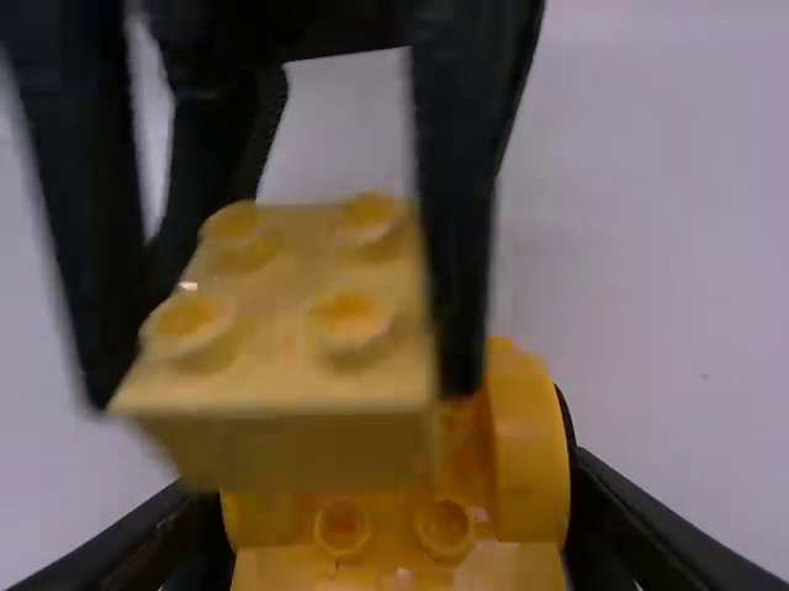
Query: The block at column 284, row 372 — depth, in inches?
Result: ~2 inches
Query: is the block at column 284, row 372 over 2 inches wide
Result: no
